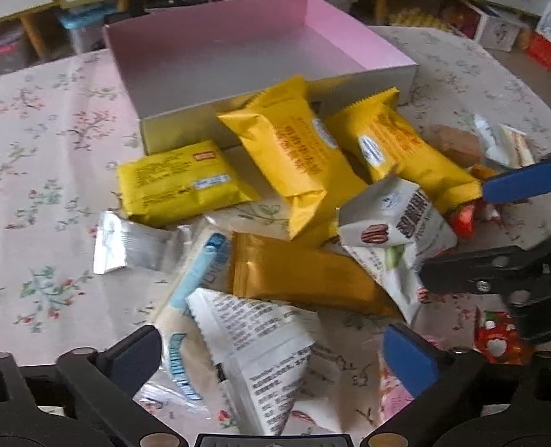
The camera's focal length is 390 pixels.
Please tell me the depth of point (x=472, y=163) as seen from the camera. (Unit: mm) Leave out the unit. 293
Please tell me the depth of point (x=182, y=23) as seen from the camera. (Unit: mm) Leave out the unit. 366
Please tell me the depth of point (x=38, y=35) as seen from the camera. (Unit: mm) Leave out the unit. 863
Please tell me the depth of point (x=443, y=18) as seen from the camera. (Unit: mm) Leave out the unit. 1425
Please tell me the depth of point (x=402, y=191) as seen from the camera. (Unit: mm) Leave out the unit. 206
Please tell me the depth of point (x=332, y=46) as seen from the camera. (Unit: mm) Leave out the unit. 414
